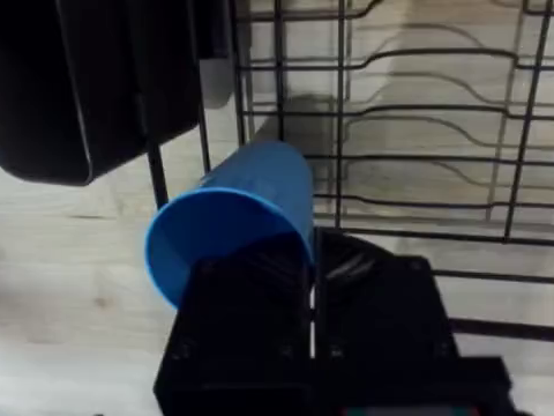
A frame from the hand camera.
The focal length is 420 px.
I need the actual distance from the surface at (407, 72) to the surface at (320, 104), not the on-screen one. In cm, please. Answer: 5.8 centimeters.
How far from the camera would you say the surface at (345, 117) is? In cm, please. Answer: 27.4 centimeters.
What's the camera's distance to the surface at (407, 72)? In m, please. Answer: 0.255 meters.
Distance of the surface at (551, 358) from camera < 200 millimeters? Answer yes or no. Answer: No.
